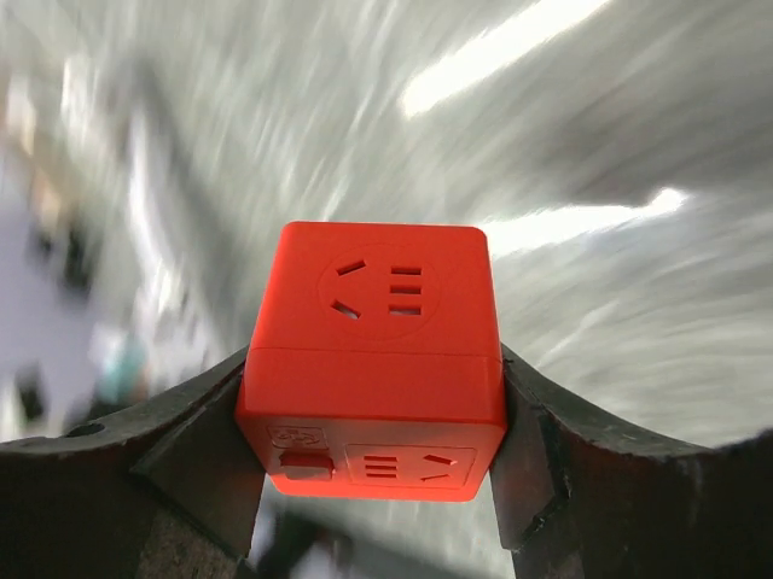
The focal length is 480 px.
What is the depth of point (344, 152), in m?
0.249
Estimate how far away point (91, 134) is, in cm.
43.0
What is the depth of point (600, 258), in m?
0.193
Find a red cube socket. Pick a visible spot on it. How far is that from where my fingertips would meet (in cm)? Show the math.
Where the fingertips would meet: pixel (378, 346), depth ≈ 14.9 cm
Red cube socket: pixel (372, 362), depth ≈ 10.5 cm
Forward = object depth - fingertip depth = 10.5 - 14.9 = -4.4 cm
Right of the fingertips ≈ 0.0 cm
Down from the fingertips ≈ -0.2 cm
Straight-line distance = √(forward² + right² + down²) = √((-4.4)² + 0.0² + (-0.2)²) = 4.4 cm
